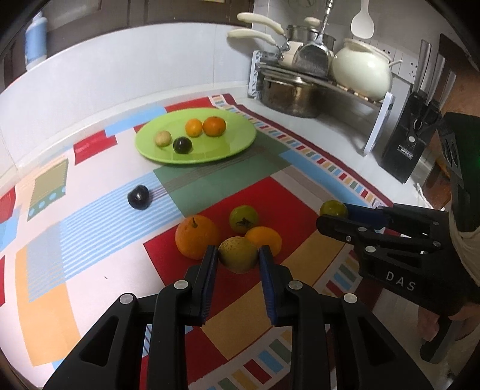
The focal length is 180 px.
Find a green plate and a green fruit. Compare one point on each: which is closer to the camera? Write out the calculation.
Green plate: at (239, 136), depth ≈ 31.0 cm
Green fruit: at (244, 217), depth ≈ 17.6 cm
Comparison: 17.6 < 31.0
Answer: green fruit
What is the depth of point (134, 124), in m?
0.346
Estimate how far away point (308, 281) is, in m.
0.159
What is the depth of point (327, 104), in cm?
52.2
